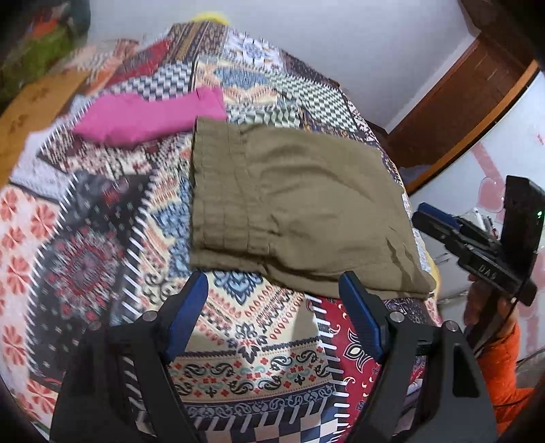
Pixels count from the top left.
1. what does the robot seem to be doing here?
folding or picking up clothes on a bed
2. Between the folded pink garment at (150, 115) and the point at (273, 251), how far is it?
roughly 287 mm
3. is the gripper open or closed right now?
the gripper is open, with a gap between its two black jaws.
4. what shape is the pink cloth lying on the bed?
a long, flat, rough rectangle
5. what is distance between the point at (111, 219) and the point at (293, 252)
roughly 191 mm
